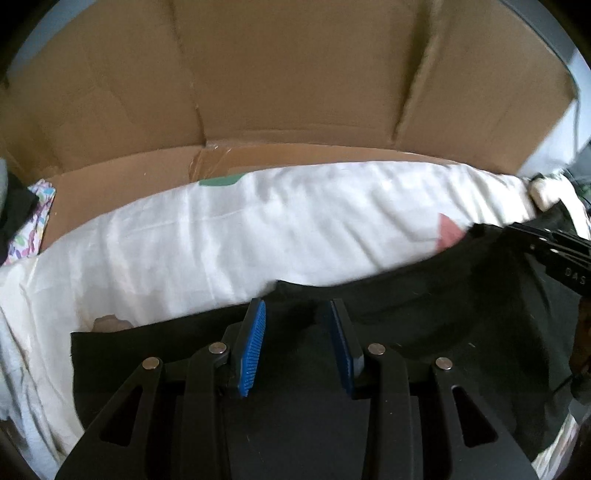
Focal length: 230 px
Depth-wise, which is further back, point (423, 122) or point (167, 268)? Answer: Point (423, 122)
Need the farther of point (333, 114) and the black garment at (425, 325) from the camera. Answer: Point (333, 114)
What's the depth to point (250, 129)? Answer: Approximately 0.209 meters
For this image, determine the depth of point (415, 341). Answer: Approximately 0.124 meters
